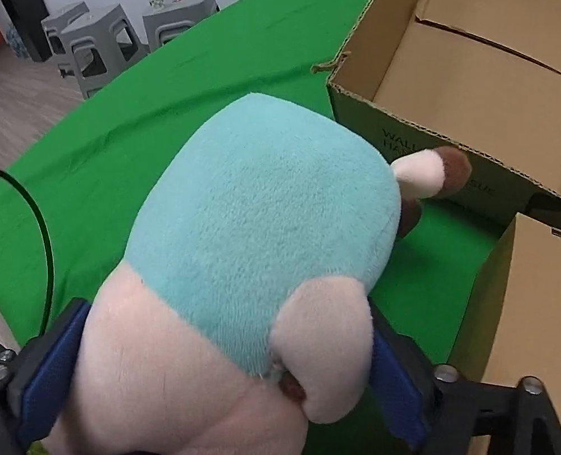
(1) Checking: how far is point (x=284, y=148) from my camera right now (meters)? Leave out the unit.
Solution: 0.089
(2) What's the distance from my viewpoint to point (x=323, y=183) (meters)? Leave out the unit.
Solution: 0.090
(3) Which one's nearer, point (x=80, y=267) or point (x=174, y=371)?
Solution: point (x=174, y=371)
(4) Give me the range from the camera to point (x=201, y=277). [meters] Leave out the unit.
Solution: 0.080
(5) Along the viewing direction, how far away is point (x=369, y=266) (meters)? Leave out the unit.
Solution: 0.094
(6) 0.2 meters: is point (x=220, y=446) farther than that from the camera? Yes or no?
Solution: No.
